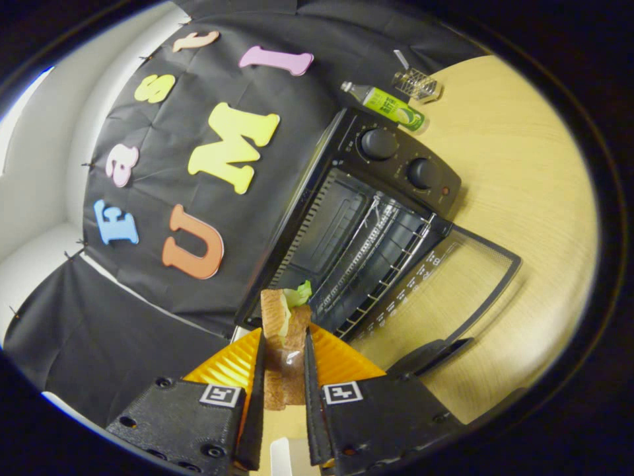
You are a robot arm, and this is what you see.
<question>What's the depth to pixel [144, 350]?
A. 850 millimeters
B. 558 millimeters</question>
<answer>B</answer>
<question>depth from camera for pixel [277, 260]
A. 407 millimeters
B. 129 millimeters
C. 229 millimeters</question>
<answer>C</answer>
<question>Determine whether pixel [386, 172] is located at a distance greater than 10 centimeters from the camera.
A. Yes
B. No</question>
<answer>A</answer>
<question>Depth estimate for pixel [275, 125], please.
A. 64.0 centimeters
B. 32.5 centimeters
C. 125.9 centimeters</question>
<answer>A</answer>
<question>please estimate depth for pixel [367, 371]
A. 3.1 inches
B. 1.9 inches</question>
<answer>A</answer>
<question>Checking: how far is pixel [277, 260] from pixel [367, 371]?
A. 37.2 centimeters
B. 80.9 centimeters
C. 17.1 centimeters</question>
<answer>C</answer>
